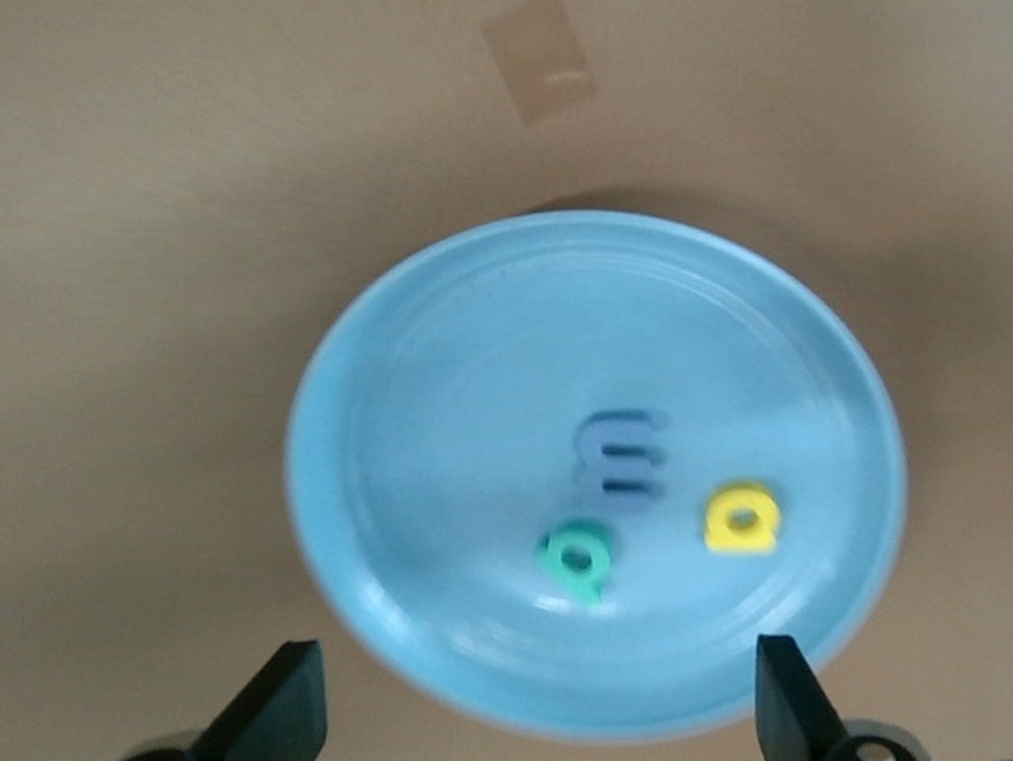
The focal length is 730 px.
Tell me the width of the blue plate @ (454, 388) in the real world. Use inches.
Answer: Looks like 7.8 in.
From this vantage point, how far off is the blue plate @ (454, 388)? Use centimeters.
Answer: It's 24.3 cm away.
